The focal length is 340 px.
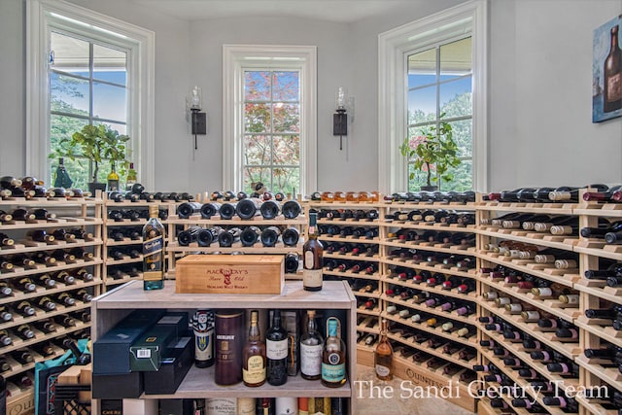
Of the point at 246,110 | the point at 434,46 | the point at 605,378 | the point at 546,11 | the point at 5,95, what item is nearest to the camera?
the point at 605,378

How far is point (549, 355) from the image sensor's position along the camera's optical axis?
1794 mm

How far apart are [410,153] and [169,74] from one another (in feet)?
8.83

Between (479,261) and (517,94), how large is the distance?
130 centimetres

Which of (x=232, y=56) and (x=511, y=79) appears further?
(x=232, y=56)

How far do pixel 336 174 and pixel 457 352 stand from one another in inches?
79.9

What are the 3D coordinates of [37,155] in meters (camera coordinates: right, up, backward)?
(-2.28, 0.43, -2.84)

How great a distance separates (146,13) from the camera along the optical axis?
139 inches

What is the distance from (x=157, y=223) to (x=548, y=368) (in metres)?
2.01

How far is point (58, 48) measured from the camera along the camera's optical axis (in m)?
3.11

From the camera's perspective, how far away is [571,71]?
2074mm

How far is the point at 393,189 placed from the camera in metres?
3.51

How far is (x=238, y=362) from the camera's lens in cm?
145

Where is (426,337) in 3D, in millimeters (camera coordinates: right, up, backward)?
(967, -1093, -2863)

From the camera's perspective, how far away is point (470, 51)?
10.1 ft

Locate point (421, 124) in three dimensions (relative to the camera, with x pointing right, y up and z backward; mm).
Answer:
(1099, 823, -3398)

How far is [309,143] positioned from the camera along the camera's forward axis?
12.2 ft

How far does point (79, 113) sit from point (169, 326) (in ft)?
8.88

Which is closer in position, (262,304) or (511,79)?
(262,304)

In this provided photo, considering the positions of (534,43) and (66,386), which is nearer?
(66,386)

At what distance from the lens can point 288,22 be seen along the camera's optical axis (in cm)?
371

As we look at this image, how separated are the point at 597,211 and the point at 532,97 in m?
1.38

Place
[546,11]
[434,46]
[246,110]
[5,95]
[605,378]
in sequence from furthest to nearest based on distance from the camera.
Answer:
[246,110], [434,46], [5,95], [546,11], [605,378]
